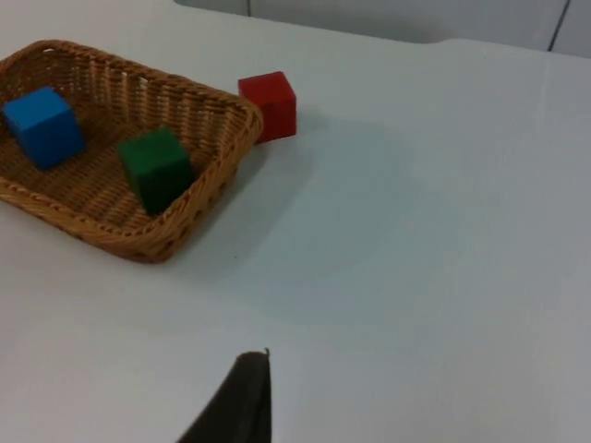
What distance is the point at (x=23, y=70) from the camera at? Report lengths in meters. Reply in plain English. 0.591 m.
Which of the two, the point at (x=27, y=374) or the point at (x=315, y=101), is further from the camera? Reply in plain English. The point at (x=315, y=101) lies farther out.
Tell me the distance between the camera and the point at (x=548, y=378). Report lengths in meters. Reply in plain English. 0.414 m or so.
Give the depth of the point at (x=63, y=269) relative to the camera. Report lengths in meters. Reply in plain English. About 0.487 m from the camera.
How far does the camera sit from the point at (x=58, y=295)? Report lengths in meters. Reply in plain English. 0.469 m.
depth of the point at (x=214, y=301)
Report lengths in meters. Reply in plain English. 0.463 m, roughly.
